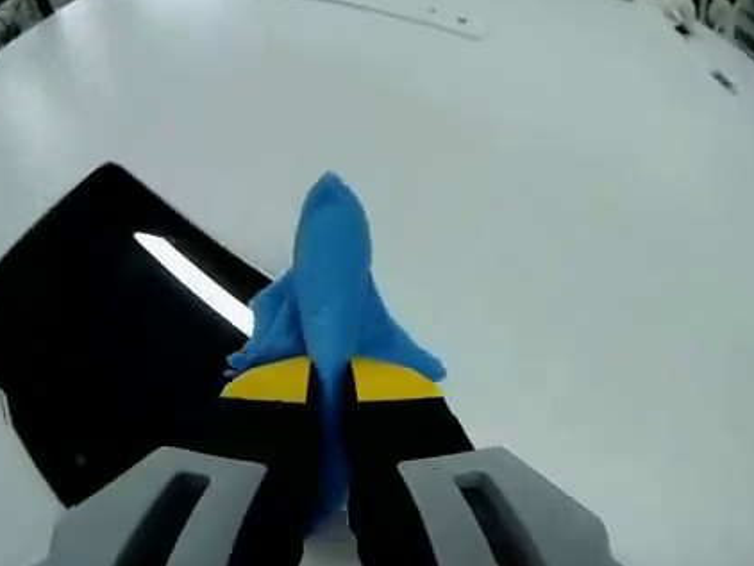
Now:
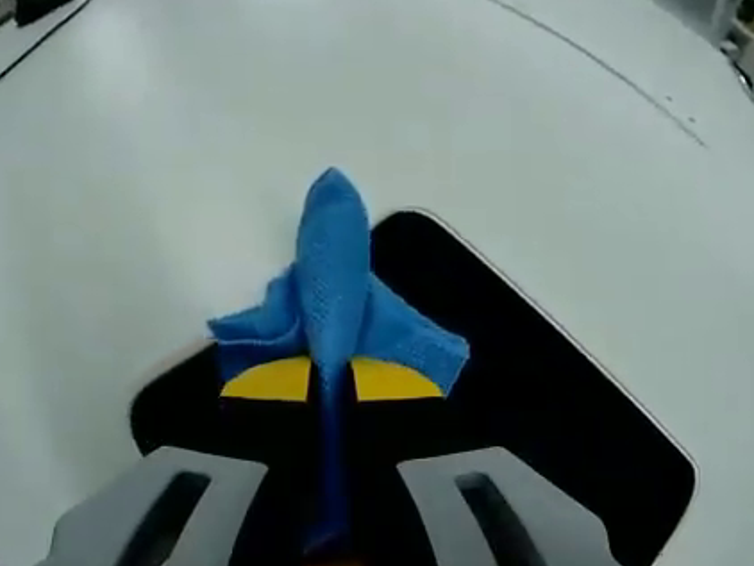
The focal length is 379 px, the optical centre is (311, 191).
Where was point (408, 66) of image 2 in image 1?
[152, 71]
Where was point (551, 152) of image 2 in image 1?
[240, 94]
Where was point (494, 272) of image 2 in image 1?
[147, 185]
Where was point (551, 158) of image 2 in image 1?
[238, 98]
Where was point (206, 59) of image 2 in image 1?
[35, 108]
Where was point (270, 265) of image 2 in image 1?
[38, 213]
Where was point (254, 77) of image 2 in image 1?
[56, 111]
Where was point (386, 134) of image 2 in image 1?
[116, 122]
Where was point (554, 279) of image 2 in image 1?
[203, 181]
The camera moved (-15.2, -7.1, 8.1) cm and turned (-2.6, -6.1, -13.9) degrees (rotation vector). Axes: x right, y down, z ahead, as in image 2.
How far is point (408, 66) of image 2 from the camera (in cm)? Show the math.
Match in image 1: (152, 71)
Lens distortion: too large to triangulate
Depth by eye ≈ 25.2 cm
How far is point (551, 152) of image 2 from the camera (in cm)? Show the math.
Match in image 1: (240, 94)
Lens distortion: too large to triangulate
Depth by eye ≈ 20.0 cm
